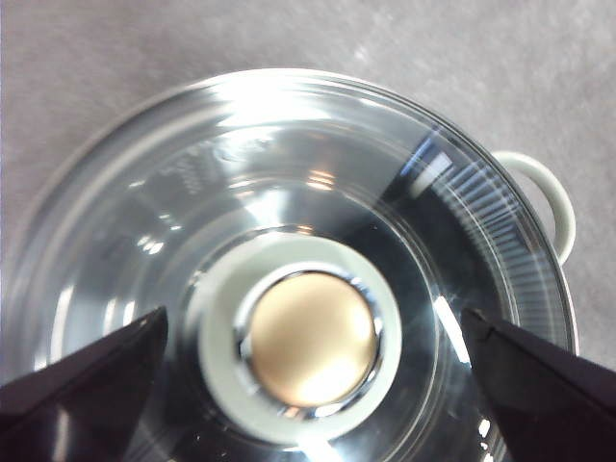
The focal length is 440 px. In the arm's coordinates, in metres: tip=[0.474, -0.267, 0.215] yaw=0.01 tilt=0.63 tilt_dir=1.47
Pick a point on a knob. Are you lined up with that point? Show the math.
Knob: at (306, 342)
Where the gripper would land if lowered vertically: (313, 321)
Gap right in the image: about -0.002 m
Gap up in the image: about -0.006 m
Image right, in the arm's axes = (cos(yaw), sin(yaw)) = (cos(0.01), sin(0.01)) = (1.000, 0.010)
Image up, in the arm's axes = (-sin(yaw), cos(yaw)) = (-0.010, 1.000)
Move = gap right * image right + gap up * image up = -0.002 * (1.000, 0.010) + (-0.006) * (-0.010, 1.000) = (-0.002, -0.006) m
New position = tip + move = (0.474, -0.267) + (-0.002, -0.006) = (0.472, -0.273) m
Distance to move = sqrt((-0.002)^2 + (-0.006)^2) = 0.006 m
Lined up (within 0.02 m)? 0.006 < 0.02, so yes
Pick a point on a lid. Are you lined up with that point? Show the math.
Lid: at (289, 242)
Where the gripper would land if lowered vertically: (313, 321)
Gap right in the image: about -0.008 m
Gap up in the image: about 0.030 m
Image right, in the arm's axes = (cos(yaw), sin(yaw)) = (cos(0.01), sin(0.01)) = (1.000, 0.010)
Image up, in the arm's axes = (-sin(yaw), cos(yaw)) = (-0.010, 1.000)
Move = gap right * image right + gap up * image up = -0.008 * (1.000, 0.010) + 0.030 * (-0.010, 1.000) = (-0.008, 0.030) m
New position = tip + move = (0.474, -0.267) + (-0.008, 0.030) = (0.466, -0.237) m
Distance to move = sqrt((-0.008)^2 + 0.030^2) = 0.031 m
Lined up (within 0.02 m)? 0.031 >= 0.02, so no
